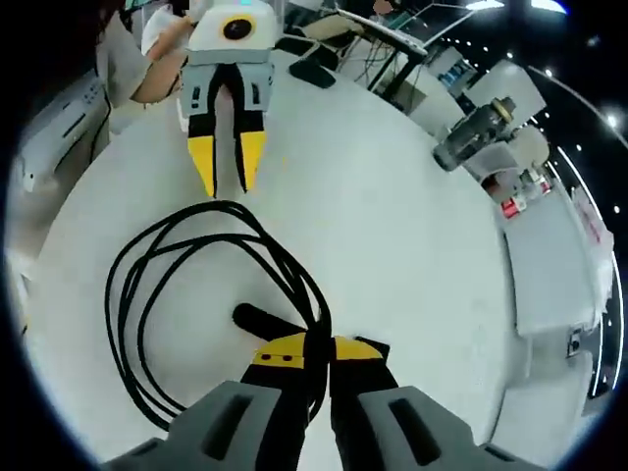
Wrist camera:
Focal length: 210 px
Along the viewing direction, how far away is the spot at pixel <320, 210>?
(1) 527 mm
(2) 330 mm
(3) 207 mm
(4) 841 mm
(3)
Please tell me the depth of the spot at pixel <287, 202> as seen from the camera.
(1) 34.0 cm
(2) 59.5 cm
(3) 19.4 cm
(3)
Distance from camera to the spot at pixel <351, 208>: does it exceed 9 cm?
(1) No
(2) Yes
(2)
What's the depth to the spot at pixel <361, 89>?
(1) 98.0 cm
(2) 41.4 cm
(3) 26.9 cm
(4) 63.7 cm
(2)
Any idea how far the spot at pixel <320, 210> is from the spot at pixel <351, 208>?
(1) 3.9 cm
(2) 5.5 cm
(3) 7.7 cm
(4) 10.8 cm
(1)
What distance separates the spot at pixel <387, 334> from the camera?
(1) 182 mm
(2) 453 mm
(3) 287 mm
(1)
